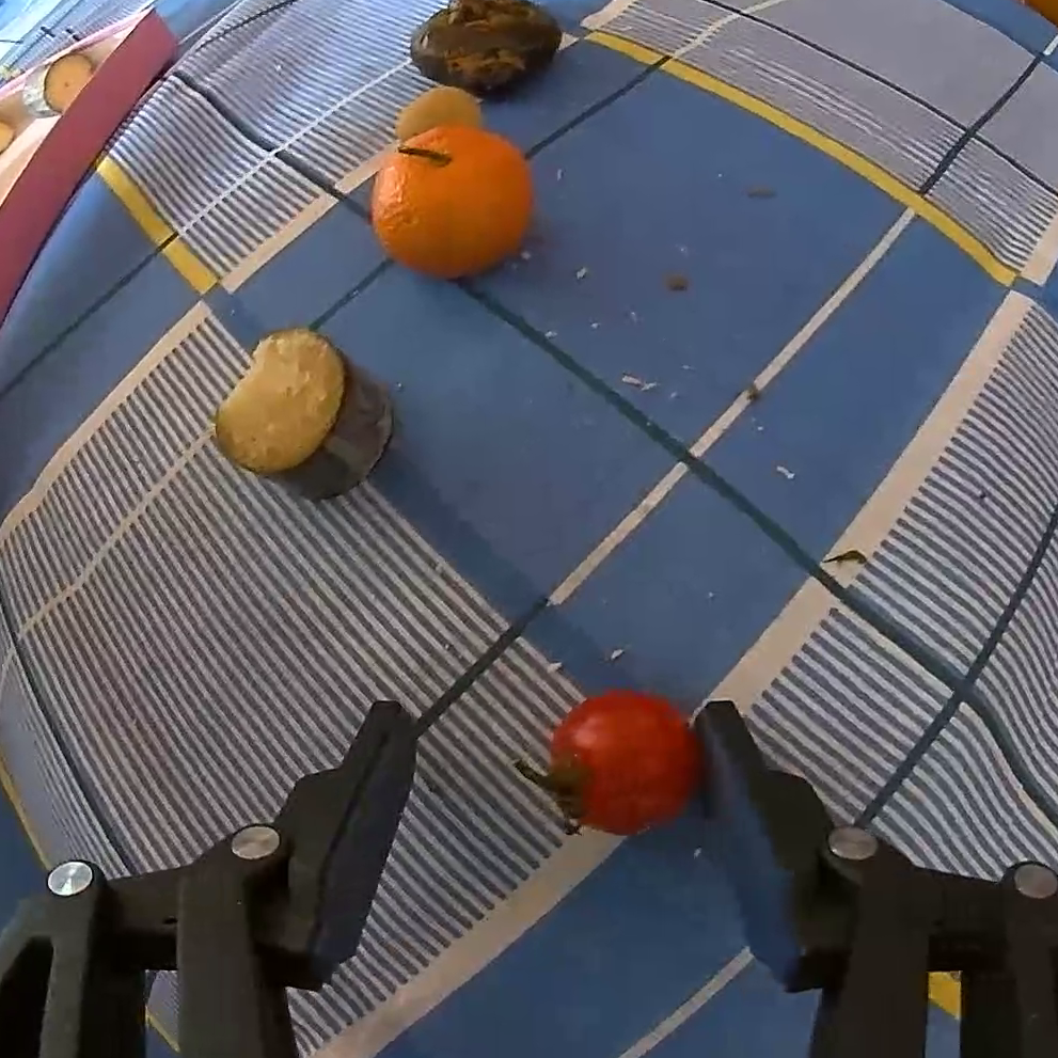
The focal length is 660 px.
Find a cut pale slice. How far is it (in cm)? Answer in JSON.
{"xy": [300, 414], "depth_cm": 12.6}
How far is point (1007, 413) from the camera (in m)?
0.13
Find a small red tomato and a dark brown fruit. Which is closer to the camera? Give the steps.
Small red tomato: at (626, 761), depth ≈ 10.5 cm
Dark brown fruit: at (487, 43), depth ≈ 16.0 cm
Depths: 10.5 < 16.0
Closer to the camera: small red tomato
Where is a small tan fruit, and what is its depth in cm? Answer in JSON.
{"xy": [439, 112], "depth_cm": 15.5}
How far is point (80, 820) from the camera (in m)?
0.13
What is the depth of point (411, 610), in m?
0.14
